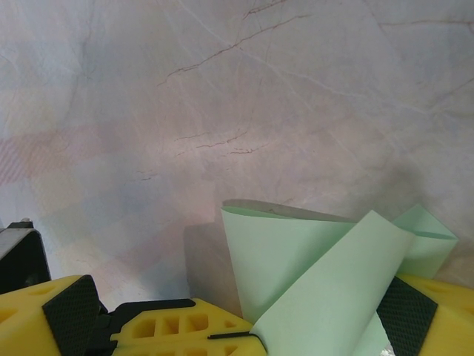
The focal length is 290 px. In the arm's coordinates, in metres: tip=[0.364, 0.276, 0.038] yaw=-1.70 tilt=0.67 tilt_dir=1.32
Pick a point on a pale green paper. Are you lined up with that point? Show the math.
Pale green paper: pixel (321, 317)
Spot straight below the gripper: (279, 250)
Offset right in the image: about 0.022 m
Offset up in the image: about -0.014 m
Image right, in the arm's axes = (cos(yaw), sin(yaw)) = (cos(-1.70), sin(-1.70)) = (-0.129, -0.992)
Image up, in the arm's axes = (-sin(yaw), cos(yaw)) = (0.992, -0.129)
Move = offset right * image right + offset up * image up = 0.022 * (-0.129, -0.992) + (-0.014) * (0.992, -0.129) = (-0.017, -0.020) m
Goal = tip + move = (0.364, 0.276) + (-0.017, -0.020) = (0.347, 0.256) m
Distance to move = sqrt((-0.017)^2 + (-0.020)^2) = 0.026 m
Lined up (within 0.02 m)? 0.026 >= 0.02, so no
